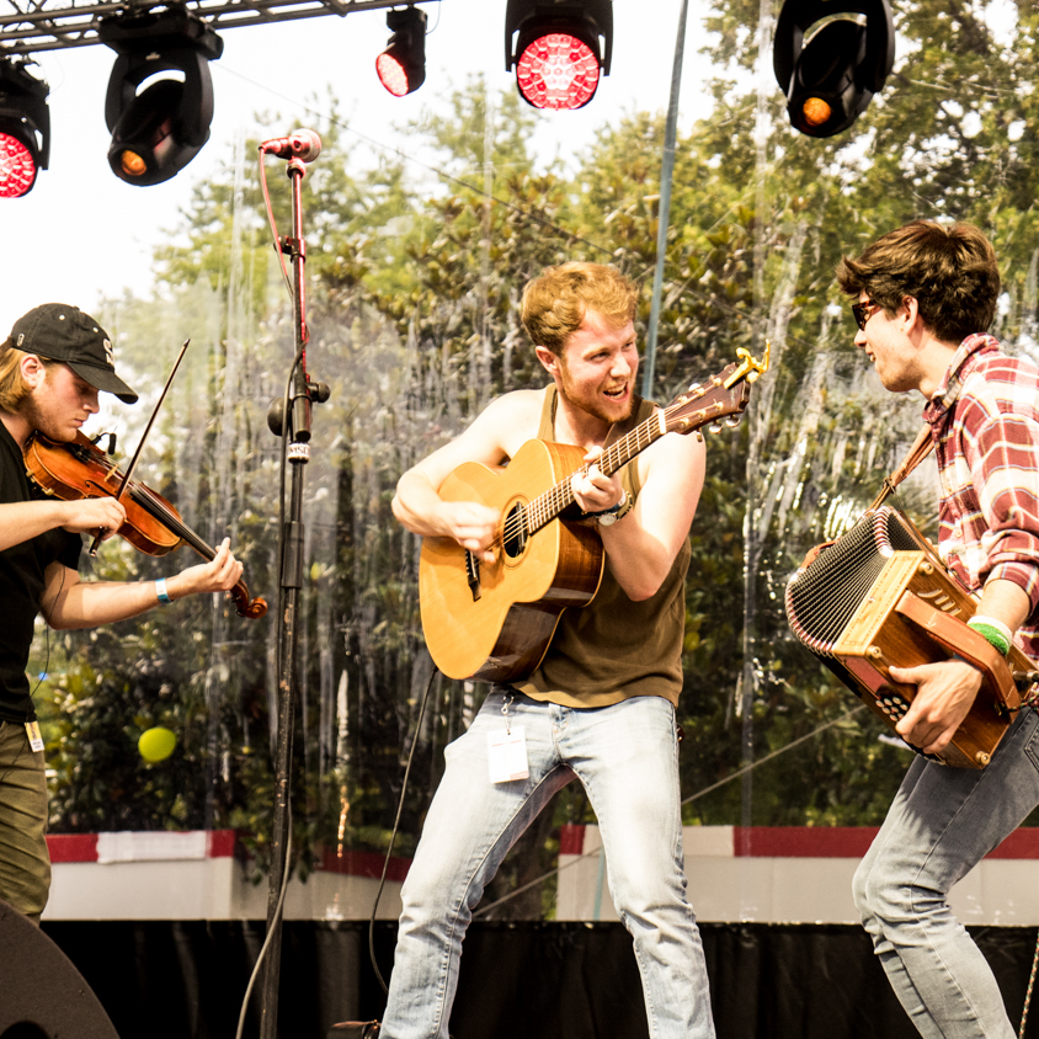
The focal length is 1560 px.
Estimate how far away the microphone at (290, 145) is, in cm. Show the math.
Edge pixels: (262, 141), (321, 151)
True size across the line of sight ≈ 12.6 cm
Size in pixels = √((321 - 262)² + (151 - 141)²) = 60 px
Distance = focal length × true size / size in pixels = 1560 × 12.6 / 60 = 327.6 cm
